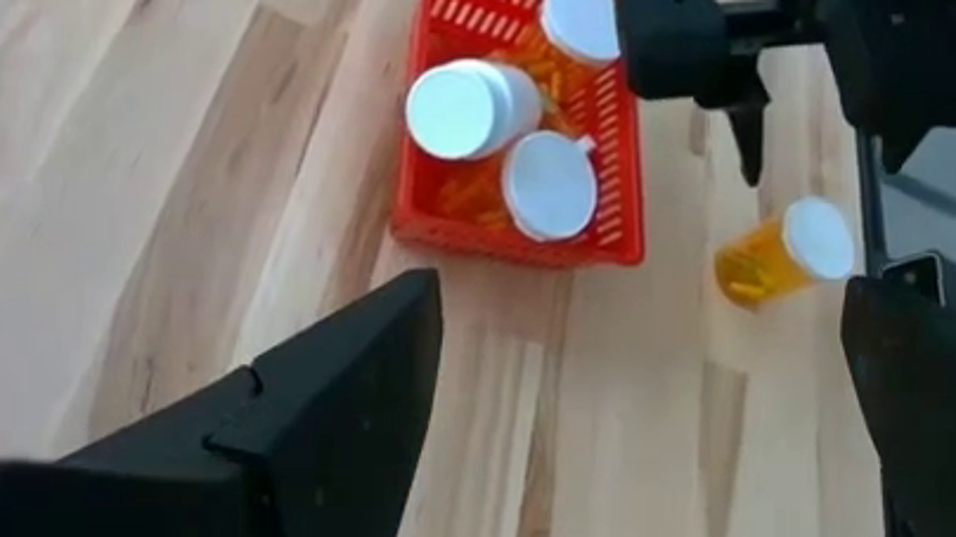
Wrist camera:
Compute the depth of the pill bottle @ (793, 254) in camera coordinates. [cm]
39 cm
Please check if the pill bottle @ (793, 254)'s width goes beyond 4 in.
no
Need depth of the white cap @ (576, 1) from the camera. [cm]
37 cm
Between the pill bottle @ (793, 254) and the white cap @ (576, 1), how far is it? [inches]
7 in
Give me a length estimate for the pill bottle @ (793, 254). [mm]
78 mm
